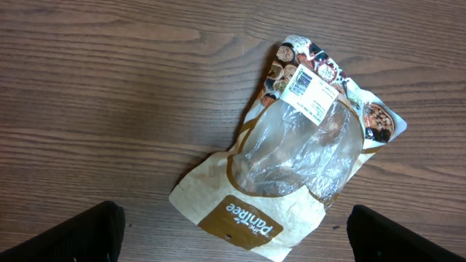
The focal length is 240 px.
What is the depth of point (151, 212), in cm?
26.3
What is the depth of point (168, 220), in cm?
26.6
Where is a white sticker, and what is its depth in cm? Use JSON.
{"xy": [309, 94], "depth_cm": 21.6}
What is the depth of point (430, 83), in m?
0.283
